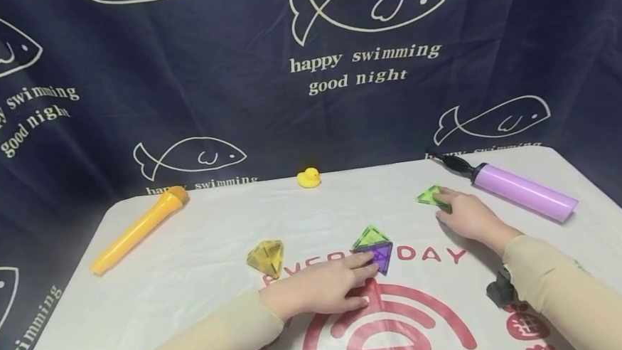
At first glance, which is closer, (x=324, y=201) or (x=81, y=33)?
(x=81, y=33)

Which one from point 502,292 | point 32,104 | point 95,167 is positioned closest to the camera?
point 502,292

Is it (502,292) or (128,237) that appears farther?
(128,237)

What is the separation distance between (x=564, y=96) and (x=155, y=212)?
0.842 metres

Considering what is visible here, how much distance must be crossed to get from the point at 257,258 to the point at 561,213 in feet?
1.712

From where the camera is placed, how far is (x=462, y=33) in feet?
1.787

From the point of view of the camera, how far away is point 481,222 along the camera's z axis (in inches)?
20.60

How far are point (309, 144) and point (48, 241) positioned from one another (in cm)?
52.0

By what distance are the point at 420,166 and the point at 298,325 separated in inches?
17.17

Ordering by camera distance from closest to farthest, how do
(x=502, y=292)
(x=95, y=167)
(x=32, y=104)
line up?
(x=502, y=292) → (x=32, y=104) → (x=95, y=167)

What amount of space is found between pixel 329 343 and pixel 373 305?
0.089 m

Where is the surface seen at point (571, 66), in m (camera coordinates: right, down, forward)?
(0.462, -0.214, 0.601)

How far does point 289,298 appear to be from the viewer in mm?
430

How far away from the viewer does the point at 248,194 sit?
73.4 cm

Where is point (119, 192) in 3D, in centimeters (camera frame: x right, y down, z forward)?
(-42.8, 4.2, 73.6)

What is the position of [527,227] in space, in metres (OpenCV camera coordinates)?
(0.360, 0.096, 0.569)

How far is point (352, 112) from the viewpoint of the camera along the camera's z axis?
0.656 metres

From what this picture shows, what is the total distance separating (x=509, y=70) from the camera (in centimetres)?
60.1

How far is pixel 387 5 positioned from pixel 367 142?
29.4 centimetres

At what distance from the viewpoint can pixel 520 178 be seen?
0.620 meters

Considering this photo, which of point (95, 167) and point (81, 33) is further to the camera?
point (95, 167)

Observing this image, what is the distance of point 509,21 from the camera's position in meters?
0.535

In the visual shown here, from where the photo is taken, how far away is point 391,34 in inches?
21.47
